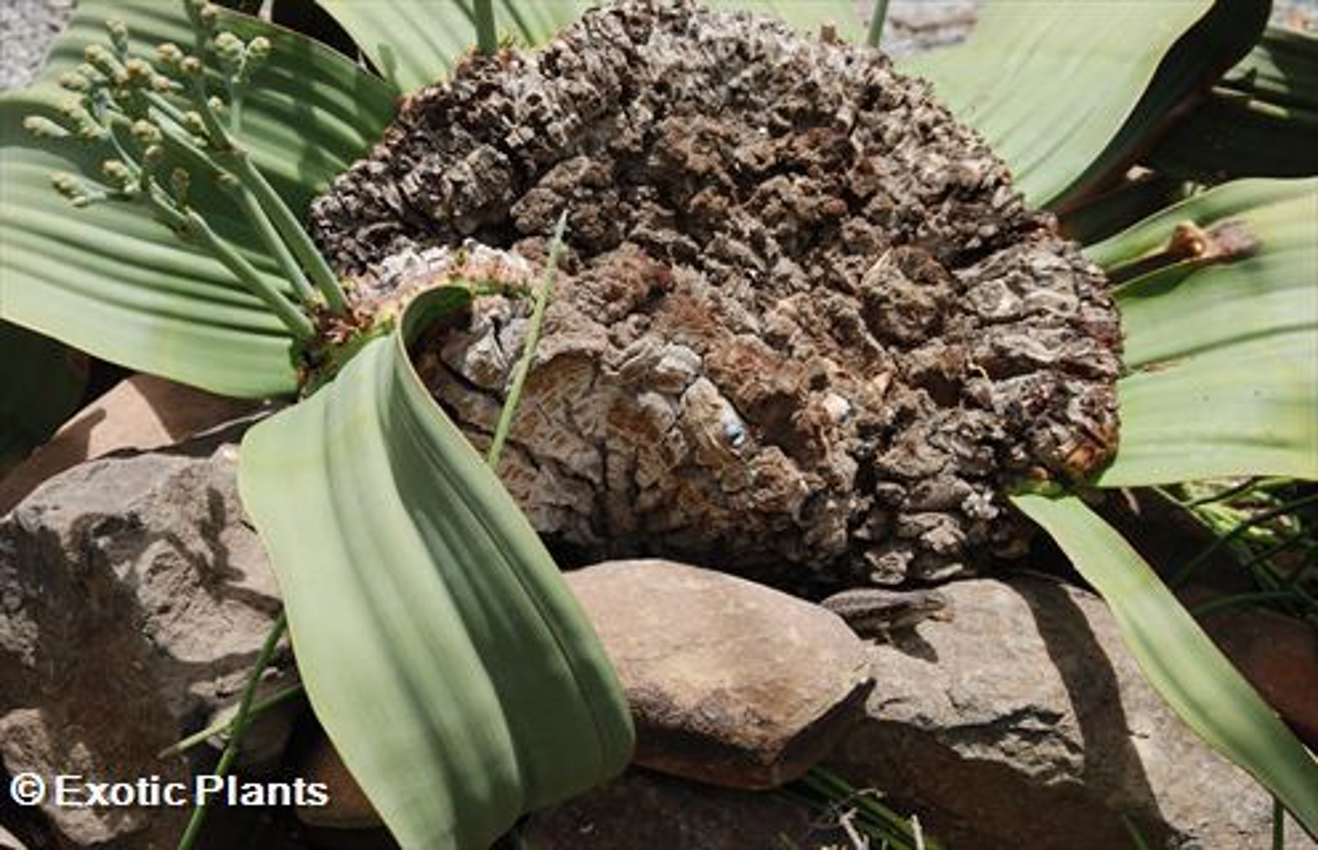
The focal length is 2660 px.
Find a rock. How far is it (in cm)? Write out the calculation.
Position in the image: (724, 670)
Endpoints: (569, 583), (841, 734)
Apparent span = sqrt((841 - 569)^2 + (734 - 583)^2) = 311 px
Real span: about 19.0 cm
Depth = focal length * real span / apparent span = 2660 * 19.0 / 311 = 162.5 cm
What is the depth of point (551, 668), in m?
1.465
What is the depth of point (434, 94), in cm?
185.2
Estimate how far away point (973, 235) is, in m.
1.898
